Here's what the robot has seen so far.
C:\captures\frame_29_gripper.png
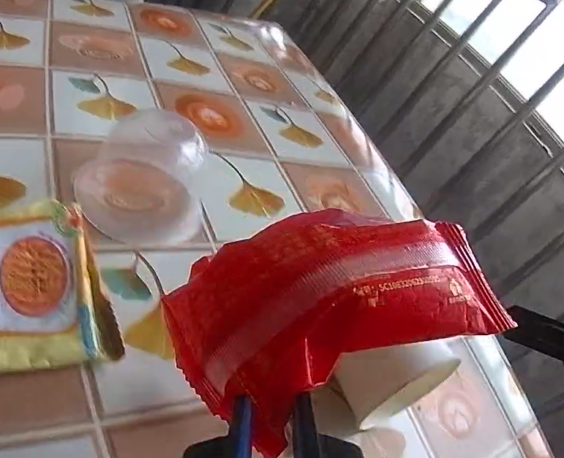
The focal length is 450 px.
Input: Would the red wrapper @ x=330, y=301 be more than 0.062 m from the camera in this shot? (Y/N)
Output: Y.
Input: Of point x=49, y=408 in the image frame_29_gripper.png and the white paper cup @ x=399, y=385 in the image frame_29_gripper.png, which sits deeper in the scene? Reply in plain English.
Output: The white paper cup @ x=399, y=385 in the image frame_29_gripper.png is further away.
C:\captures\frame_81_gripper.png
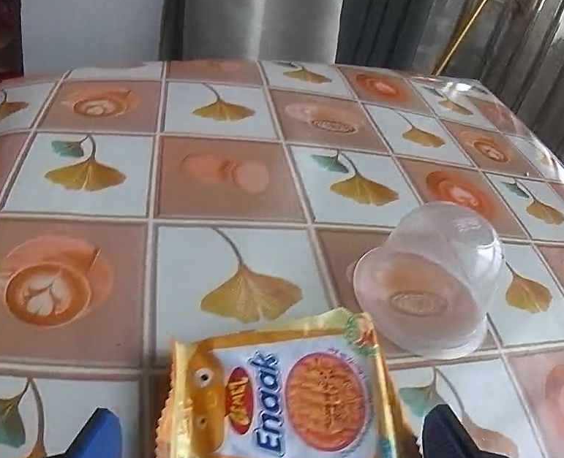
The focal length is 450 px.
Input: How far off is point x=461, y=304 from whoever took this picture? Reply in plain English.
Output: That's 0.254 m.
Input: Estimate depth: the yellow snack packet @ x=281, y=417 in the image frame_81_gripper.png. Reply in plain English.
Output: The depth is 0.167 m.
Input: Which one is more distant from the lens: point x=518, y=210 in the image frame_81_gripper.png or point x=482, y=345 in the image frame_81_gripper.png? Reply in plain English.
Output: I'd go with point x=518, y=210 in the image frame_81_gripper.png.
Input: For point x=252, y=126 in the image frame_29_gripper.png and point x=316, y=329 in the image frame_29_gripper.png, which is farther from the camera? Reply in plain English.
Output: Point x=252, y=126 in the image frame_29_gripper.png is the farther one.
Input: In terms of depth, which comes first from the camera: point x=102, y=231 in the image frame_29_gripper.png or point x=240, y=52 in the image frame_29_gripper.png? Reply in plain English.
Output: The nearer one is point x=102, y=231 in the image frame_29_gripper.png.
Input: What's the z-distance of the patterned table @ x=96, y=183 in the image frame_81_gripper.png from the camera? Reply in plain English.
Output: 0.267 m or so.
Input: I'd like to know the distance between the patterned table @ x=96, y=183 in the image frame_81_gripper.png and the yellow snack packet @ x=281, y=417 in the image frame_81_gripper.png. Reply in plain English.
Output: Looks like 0.186 m.
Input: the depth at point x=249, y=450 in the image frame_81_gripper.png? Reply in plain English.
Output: Roughly 0.155 m from the viewpoint.
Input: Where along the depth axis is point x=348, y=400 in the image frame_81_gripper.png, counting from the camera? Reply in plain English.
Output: About 0.177 m.
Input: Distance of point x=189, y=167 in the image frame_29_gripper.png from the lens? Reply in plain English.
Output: Its depth is about 0.256 m.
